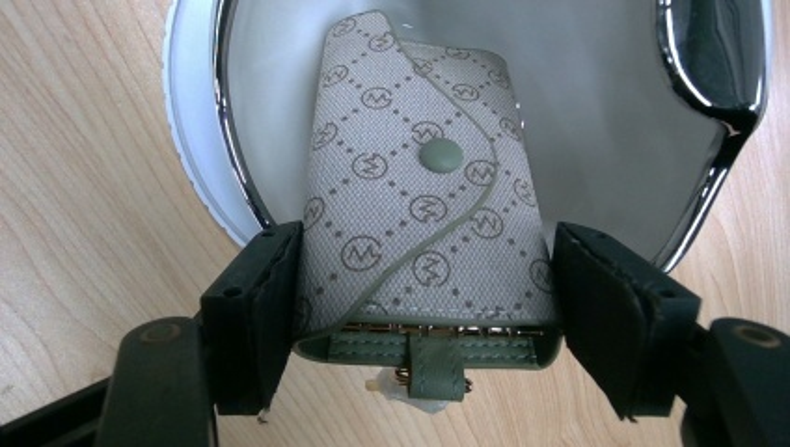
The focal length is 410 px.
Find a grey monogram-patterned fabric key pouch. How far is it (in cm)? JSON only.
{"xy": [425, 302], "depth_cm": 7.8}
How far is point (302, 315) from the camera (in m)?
0.08
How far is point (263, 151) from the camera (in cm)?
10.4
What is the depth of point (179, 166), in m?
0.15
